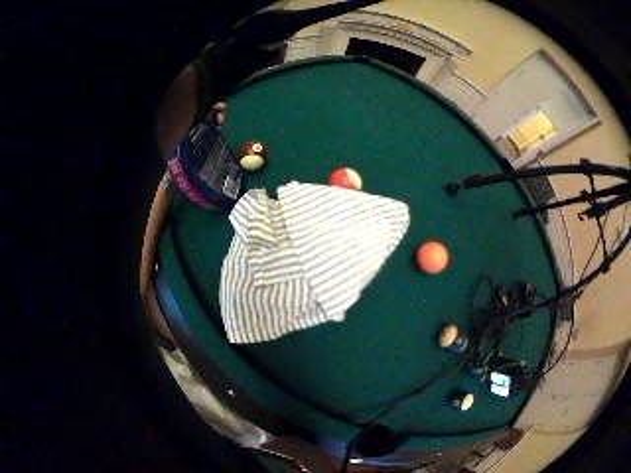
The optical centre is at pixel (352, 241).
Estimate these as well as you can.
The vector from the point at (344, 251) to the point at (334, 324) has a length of 13 cm.
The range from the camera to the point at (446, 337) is 22 cm.
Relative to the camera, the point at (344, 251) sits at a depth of 21 cm.
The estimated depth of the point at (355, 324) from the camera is 24 cm.
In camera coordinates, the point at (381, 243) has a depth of 23 cm.
